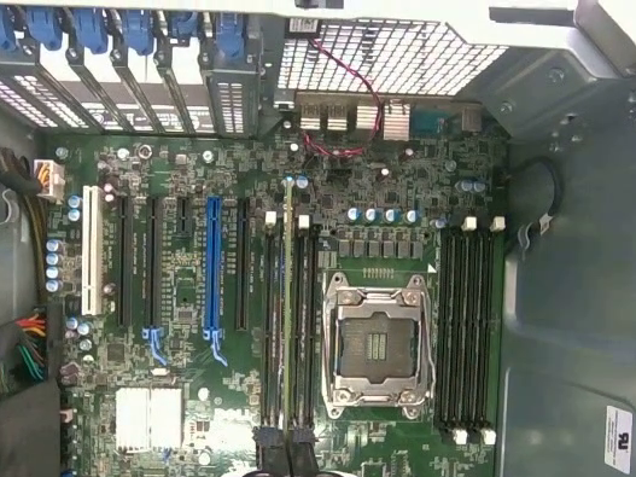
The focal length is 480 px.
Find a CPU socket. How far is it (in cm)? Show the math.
Pixel: (377, 341)
Opposite edges: (378, 288), (378, 406)
Span in pixels = 406 - 288 = 118 px
True span: about 8.4 cm
Distance = focal length * true span / span in pixels = 480 * 8.4 / 118 = 34.2 cm
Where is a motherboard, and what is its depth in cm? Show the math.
Pixel: (248, 286)
Opposite edges: (67, 323), (500, 311)
Span in pixels = sqrt((500 - 67)^2 + (323 - 311)^2) = 433 px
True span: about 30.6 cm
Distance = focal length * true span / span in pixels = 480 * 30.6 / 433 = 33.9 cm
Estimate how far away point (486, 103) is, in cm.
28.5
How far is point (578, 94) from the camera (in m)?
0.22
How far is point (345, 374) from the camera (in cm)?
33.7
